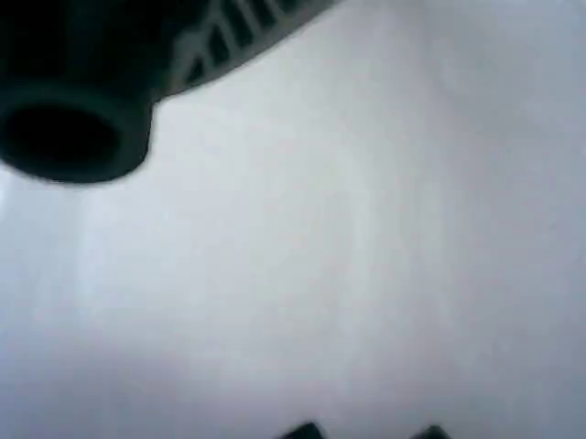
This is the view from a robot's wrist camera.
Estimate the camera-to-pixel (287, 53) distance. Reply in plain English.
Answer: Pixel (287, 53) is at a depth of 3.7 inches.
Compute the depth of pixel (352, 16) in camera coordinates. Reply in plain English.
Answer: The distance from the camera to pixel (352, 16) is 4.0 inches.
